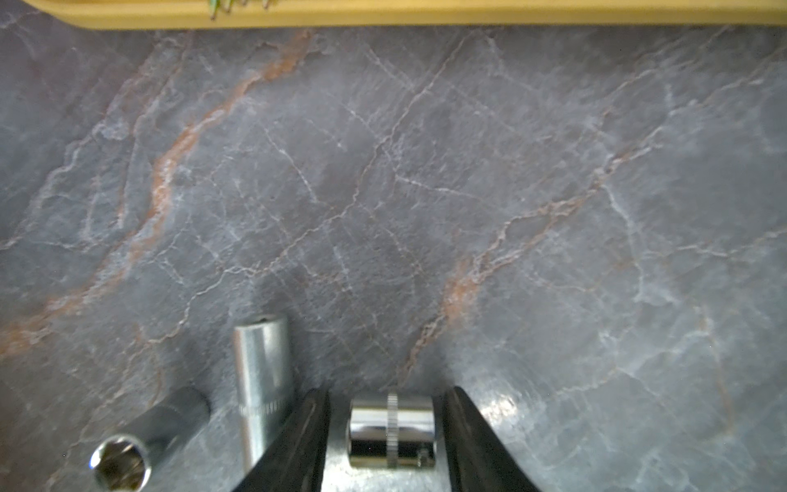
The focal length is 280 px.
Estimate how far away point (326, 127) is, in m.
0.098
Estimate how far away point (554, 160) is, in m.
0.096
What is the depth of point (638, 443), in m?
0.096
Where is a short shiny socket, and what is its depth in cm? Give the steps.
Location: (392, 429)
Edges: (347, 430), (435, 430)
Size in pixels = 435 - 347 = 88 px
Actual size ≈ 2.7 cm
Distance = focal length × actual size / size in pixels = 280 × 2.7 / 88 = 8.6 cm
